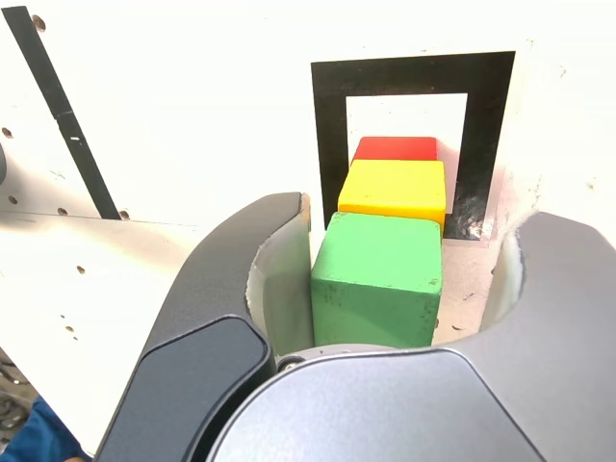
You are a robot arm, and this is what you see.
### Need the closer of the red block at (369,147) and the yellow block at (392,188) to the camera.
The yellow block.

